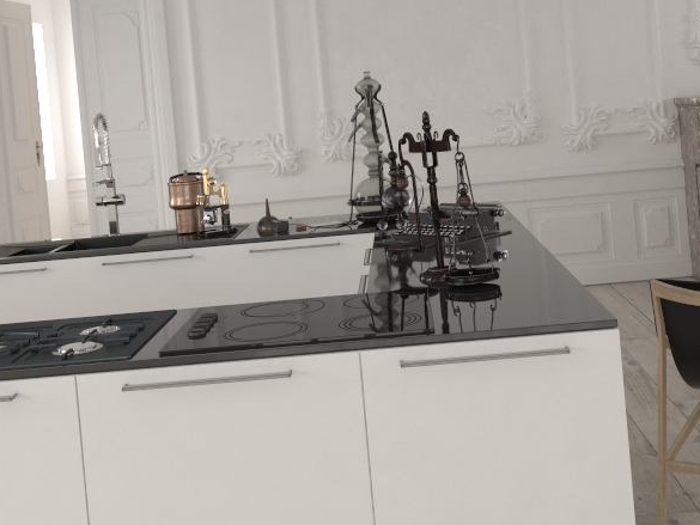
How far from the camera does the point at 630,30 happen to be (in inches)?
278

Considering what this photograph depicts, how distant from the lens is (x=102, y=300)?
4499 mm

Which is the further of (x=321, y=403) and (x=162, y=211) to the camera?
(x=162, y=211)

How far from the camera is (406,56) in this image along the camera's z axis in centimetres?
716

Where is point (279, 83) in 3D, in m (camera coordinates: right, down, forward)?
(-0.49, -1.23, 7.20)

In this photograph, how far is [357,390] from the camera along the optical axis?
94.9 inches

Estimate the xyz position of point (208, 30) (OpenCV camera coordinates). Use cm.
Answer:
(-98, -159, 719)

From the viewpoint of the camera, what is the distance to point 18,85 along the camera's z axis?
320 inches

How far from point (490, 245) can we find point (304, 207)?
3814 mm

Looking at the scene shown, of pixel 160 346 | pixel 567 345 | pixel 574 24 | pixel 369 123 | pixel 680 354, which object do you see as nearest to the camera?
pixel 567 345

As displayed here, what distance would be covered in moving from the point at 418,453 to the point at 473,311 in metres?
0.38

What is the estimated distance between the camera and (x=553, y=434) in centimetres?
241

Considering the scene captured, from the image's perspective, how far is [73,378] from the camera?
243 centimetres

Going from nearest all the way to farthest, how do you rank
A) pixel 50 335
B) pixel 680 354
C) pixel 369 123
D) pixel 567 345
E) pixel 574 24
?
pixel 567 345
pixel 50 335
pixel 680 354
pixel 369 123
pixel 574 24

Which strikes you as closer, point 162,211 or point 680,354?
point 680,354

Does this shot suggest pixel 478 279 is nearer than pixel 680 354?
Yes

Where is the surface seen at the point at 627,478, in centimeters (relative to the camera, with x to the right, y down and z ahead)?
(62, 47, 242)

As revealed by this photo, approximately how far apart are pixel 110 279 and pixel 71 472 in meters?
2.09

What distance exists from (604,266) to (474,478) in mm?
5122

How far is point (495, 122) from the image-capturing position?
7.21m

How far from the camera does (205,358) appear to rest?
2.42m

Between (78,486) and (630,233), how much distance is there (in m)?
5.48

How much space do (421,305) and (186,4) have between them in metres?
5.00
